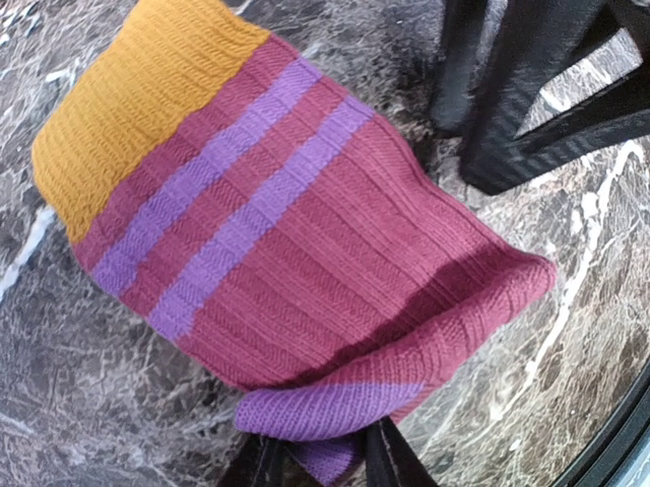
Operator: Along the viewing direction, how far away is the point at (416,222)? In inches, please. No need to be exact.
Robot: 4
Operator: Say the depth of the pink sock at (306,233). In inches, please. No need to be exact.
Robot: 4
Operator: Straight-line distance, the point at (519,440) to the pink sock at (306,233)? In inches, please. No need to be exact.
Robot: 5
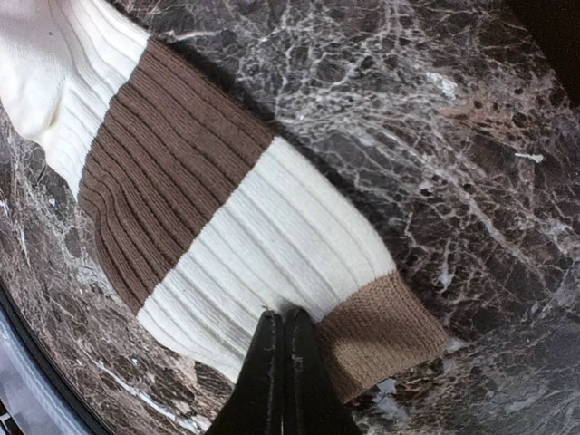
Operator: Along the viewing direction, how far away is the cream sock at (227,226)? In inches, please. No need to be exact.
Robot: 4
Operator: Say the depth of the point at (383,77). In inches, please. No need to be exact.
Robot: 3
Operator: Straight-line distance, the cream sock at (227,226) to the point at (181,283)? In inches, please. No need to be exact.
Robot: 1
